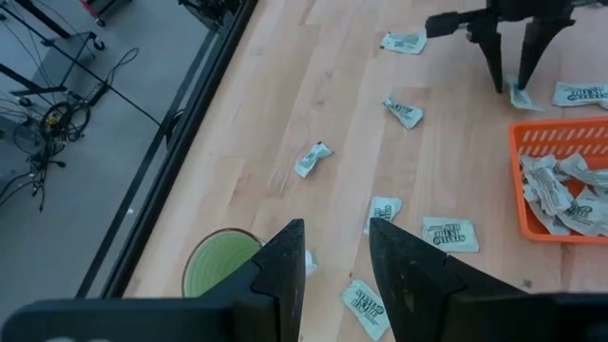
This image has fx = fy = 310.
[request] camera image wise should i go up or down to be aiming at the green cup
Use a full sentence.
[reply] To be aimed dead at the green cup, I should move in my camera view down.
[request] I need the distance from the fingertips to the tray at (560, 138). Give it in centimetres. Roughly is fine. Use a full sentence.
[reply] The distance from the fingertips to the tray is 30 cm.
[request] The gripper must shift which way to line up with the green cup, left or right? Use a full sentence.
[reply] Compared with the jaws, the green cup is off to the left.
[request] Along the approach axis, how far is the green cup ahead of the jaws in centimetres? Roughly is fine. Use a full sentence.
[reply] Depth-wise, along the approach, the green cup lies in front of the fingers by 14 cm.
